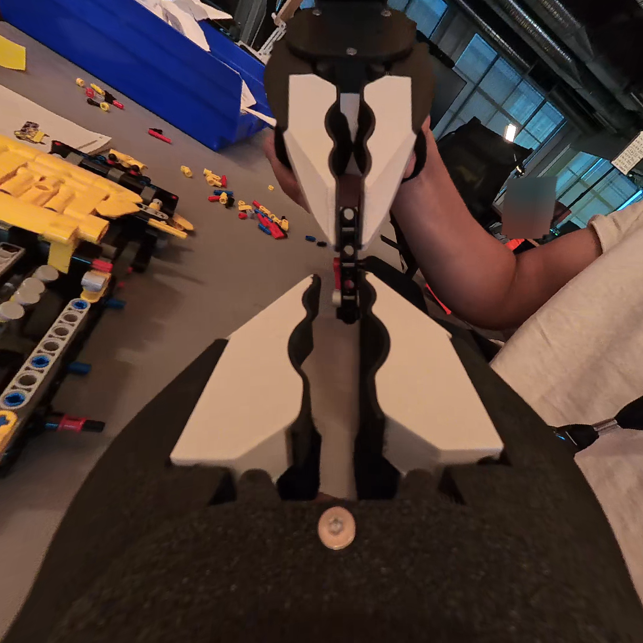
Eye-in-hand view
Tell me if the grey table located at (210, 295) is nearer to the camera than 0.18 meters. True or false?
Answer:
False.
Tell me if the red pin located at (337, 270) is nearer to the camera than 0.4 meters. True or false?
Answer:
True.
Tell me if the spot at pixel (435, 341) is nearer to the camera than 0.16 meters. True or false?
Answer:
True.
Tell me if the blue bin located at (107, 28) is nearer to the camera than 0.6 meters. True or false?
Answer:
True.
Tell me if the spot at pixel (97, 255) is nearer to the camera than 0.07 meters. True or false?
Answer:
False.
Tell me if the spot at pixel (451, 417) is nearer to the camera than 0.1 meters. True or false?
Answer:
True.
